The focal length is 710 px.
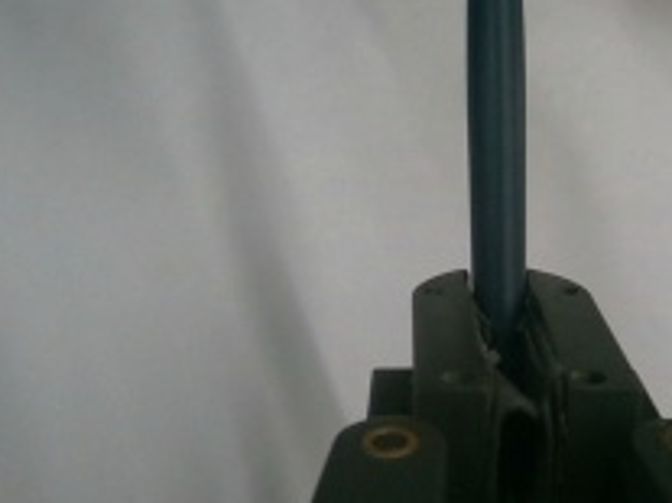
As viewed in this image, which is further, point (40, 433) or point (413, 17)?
point (413, 17)

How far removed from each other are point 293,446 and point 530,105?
11.7 centimetres

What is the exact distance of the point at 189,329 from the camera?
158mm

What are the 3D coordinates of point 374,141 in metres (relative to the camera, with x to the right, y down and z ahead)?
(0.011, -0.029, 0.187)

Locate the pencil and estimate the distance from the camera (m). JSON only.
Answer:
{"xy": [495, 121], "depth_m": 0.094}

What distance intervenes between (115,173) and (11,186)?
2.1 centimetres

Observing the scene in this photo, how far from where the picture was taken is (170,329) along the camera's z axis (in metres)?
0.158

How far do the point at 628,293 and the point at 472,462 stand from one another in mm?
121

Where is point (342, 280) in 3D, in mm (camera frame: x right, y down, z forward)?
(2, 7, 169)

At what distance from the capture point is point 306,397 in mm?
156

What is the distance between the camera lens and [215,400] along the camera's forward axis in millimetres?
153

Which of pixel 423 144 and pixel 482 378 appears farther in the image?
pixel 423 144

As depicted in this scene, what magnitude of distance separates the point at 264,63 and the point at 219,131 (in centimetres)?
2.5

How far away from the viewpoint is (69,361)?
152 millimetres

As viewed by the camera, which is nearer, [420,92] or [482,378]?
[482,378]

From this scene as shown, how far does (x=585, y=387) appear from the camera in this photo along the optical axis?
0.245 feet

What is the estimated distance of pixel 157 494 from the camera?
143 mm

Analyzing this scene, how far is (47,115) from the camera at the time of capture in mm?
175
